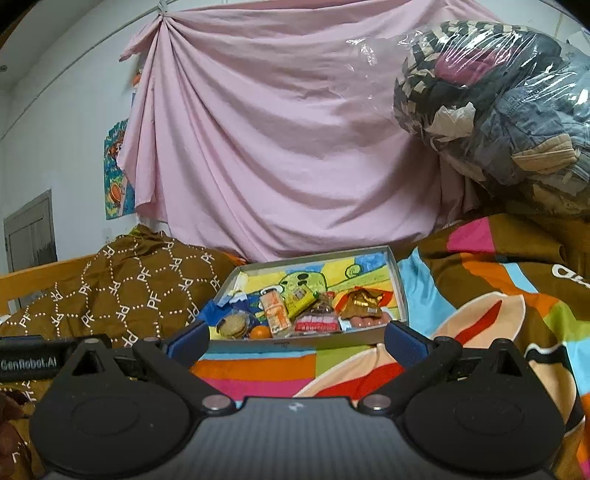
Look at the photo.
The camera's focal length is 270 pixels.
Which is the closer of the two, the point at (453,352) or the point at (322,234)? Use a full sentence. Measured from the camera, the closer of the point at (453,352) and the point at (322,234) is the point at (453,352).
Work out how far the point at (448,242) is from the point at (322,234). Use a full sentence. The point at (448,242) and the point at (322,234) are 30 centimeters apart.
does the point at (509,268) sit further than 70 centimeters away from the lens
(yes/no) No
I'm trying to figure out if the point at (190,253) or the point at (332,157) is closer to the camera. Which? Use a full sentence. Checking the point at (190,253) against the point at (332,157), the one with less depth is the point at (190,253).
